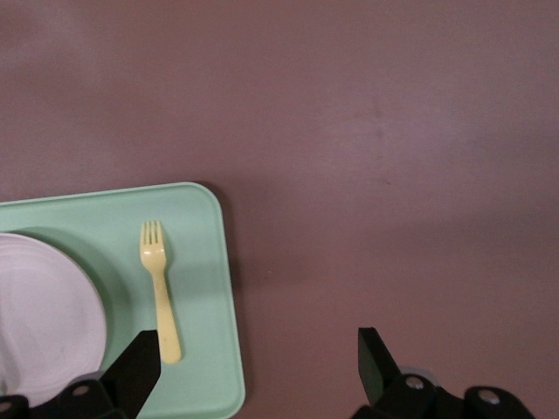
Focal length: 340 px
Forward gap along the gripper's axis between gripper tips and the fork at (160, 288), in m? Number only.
0.195
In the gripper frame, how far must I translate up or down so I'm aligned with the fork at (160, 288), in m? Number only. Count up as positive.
-0.046
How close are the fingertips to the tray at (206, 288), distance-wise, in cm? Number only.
21.3
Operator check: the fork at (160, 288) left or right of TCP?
left
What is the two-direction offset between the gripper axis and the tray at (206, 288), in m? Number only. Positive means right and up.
-0.068, -0.047
